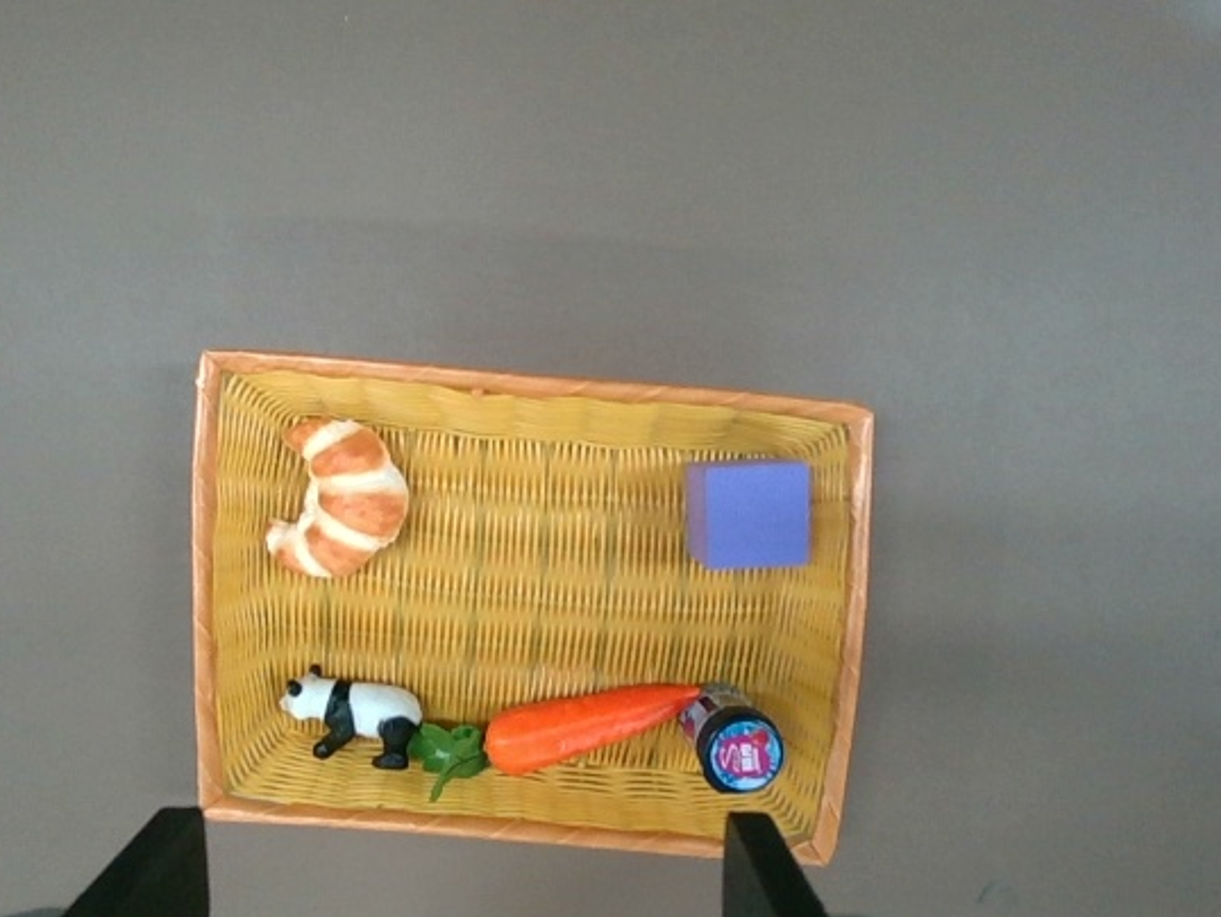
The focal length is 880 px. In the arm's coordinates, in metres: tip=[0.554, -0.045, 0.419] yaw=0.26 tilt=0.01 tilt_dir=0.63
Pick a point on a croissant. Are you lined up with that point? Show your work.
Croissant: at (355, 511)
Where the gripper would land: (501, 573)
Gap right in the picture ≈ -0.085 m
Gap up in the picture ≈ 0.044 m
Picture right, in the arm's axes = (cos(yaw), sin(yaw)) = (cos(0.26), sin(0.26)) = (0.966, 0.257)
Picture up, in the arm's axes = (-sin(yaw), cos(yaw)) = (-0.257, 0.966)
Move = gap right · picture right + gap up · picture up = -0.085 · (0.966, 0.257) + 0.044 · (-0.257, 0.966) = (-0.093, 0.021) m
New position = tip + move = (0.554, -0.045) + (-0.093, 0.021) = (0.461, -0.024) m
Length of the move = √((-0.093)² + 0.021²) = 0.095 m
Lined up (within 0.02 m)? 0.095 ≥ 0.02, so no
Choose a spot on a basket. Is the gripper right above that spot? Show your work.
Basket: at (541, 577)
Where the gripper would land: (501, 573)
Gap right in the picture ≈ 0.026 m
Gap up in the picture ≈ -0.004 m
Picture right, in the arm's axes = (cos(yaw), sin(yaw)) = (cos(0.26), sin(0.26)) = (0.966, 0.257)
Picture up, in the arm's axes = (-sin(yaw), cos(yaw)) = (-0.257, 0.966)
Move = gap right · picture right + gap up · picture up = 0.026 · (0.966, 0.257) + (-0.004) · (-0.257, 0.966) = (0.026, 0.003) m
New position = tip + move = (0.554, -0.045) + (0.026, 0.003) = (0.580, -0.042) m
Length of the move = √(0.026² + 0.003²) = 0.026 m
Lined up (within 0.02 m)? 0.026 ≥ 0.02, so no
